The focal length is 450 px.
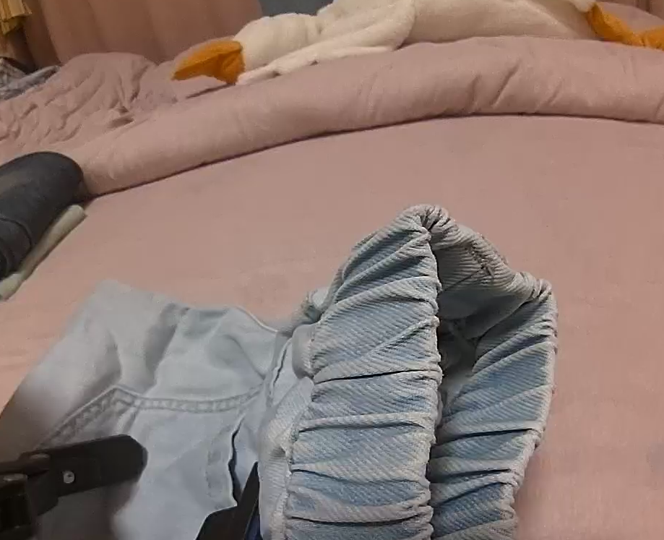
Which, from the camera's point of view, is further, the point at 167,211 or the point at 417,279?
the point at 167,211

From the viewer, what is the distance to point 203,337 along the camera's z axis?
0.714ft

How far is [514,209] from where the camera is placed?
0.947 ft

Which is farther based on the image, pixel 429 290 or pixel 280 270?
pixel 280 270

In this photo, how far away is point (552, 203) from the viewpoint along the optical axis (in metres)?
0.285

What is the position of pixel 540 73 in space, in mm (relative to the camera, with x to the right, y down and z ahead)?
(214, -220, 411)

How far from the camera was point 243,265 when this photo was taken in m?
0.307

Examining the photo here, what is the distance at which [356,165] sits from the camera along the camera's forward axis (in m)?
0.396

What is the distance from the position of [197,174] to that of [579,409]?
0.465 meters

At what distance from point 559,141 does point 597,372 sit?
273mm

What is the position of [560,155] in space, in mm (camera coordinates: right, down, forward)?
(192, -107, 344)

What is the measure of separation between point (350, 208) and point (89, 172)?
41.6cm

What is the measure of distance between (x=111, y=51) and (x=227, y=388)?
1.332 m

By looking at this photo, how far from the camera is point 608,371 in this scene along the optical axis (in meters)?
0.168

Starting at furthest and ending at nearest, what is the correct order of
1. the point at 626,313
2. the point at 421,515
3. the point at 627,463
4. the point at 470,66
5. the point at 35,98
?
the point at 35,98 > the point at 470,66 > the point at 626,313 > the point at 627,463 > the point at 421,515

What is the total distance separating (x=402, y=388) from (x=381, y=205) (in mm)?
260

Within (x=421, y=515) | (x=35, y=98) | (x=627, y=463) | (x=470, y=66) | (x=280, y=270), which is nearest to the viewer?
(x=421, y=515)

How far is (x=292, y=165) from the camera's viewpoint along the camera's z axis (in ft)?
1.438

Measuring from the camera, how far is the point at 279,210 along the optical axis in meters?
0.361

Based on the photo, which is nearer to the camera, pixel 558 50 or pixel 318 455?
pixel 318 455

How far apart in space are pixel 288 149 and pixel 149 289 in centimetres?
23.8

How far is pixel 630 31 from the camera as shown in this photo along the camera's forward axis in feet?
1.596

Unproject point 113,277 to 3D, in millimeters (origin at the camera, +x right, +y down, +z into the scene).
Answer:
(-187, -1, 357)
